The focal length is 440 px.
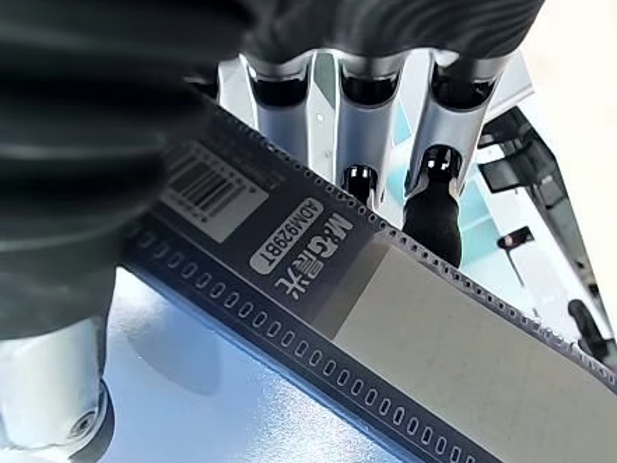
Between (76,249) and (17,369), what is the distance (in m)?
0.03

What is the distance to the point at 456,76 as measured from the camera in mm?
122

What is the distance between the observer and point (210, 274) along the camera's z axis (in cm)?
8.2

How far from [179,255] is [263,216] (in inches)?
0.82

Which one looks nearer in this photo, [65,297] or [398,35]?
[65,297]

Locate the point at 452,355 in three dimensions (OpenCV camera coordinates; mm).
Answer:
(31, 27, 96)

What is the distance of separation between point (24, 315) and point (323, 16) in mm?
66

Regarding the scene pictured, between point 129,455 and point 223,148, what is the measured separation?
0.333 ft

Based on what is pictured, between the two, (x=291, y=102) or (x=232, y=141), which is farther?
(x=291, y=102)

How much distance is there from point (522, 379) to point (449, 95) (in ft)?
0.25

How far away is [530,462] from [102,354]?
0.09m

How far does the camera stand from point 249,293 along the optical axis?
3.30 inches

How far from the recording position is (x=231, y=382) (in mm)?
87

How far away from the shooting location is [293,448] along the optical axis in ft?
0.31

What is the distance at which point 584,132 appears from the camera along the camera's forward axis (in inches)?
16.88

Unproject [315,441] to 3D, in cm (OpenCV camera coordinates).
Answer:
(0.1, 4.4, 8.9)

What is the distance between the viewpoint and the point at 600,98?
13.40 inches

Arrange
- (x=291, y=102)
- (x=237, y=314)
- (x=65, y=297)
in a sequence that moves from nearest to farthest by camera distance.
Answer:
(x=65, y=297) < (x=237, y=314) < (x=291, y=102)

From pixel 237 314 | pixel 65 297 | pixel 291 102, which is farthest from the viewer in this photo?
pixel 291 102

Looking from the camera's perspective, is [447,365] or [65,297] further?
[447,365]

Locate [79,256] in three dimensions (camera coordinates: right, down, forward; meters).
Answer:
(-0.031, 0.003, 0.057)

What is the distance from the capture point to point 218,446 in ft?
0.35

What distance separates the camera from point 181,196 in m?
0.09
